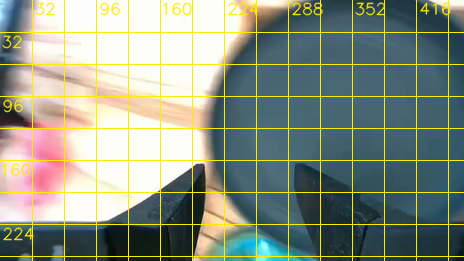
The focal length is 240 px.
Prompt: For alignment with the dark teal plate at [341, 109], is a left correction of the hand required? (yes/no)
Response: No.

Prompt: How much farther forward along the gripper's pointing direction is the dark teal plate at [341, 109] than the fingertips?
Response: 3.4 inches.

